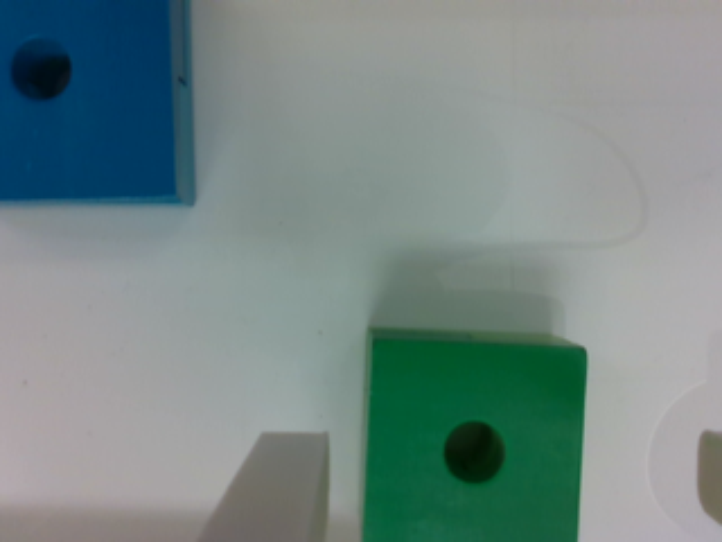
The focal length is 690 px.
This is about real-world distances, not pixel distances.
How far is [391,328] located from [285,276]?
37mm

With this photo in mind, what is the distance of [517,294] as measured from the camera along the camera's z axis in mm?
218

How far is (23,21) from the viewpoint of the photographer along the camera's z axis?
0.18 m

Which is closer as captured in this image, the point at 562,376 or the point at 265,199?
the point at 562,376

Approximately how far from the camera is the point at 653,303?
8.65 inches

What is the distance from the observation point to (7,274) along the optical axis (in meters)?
0.21

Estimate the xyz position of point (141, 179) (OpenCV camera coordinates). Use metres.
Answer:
(-0.059, -0.024, 0.186)

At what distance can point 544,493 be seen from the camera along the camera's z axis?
0.19 metres

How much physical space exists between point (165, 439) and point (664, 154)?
17.9 cm

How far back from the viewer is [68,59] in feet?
0.66

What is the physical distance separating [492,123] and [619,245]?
0.06 metres

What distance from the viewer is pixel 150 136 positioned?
0.19m

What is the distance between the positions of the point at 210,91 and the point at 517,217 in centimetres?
10.3

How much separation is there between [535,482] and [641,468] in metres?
0.05

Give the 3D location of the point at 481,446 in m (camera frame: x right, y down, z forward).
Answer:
(0.035, 0.052, 0.207)

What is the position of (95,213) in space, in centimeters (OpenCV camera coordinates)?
(-8.2, -1.7, 21.4)

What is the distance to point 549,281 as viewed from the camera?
0.717 feet

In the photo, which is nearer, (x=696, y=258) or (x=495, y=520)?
(x=495, y=520)

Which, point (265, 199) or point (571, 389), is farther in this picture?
point (265, 199)

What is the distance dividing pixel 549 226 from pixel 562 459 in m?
0.07

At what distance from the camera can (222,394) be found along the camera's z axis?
21.7 cm
